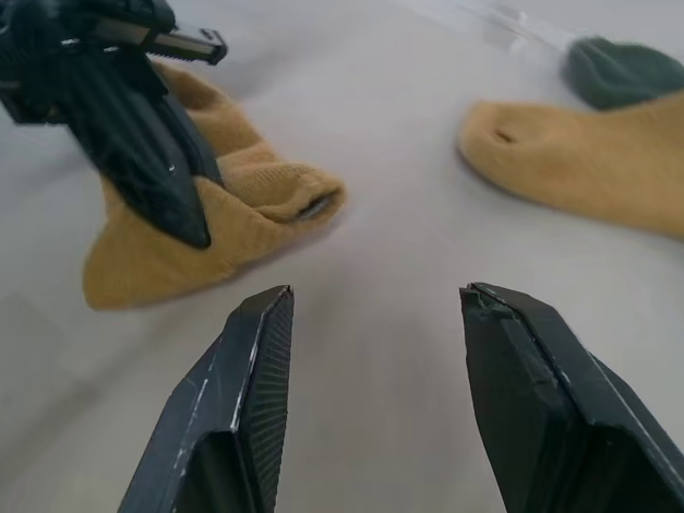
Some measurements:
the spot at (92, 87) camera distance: 13.3 cm.
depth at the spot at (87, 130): 13.3 cm.
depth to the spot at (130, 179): 13.5 cm.
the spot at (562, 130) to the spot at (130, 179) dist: 19.2 cm.
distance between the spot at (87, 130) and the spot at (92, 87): 1.3 cm.
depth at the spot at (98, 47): 14.0 cm.
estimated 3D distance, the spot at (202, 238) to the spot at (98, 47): 7.2 cm.
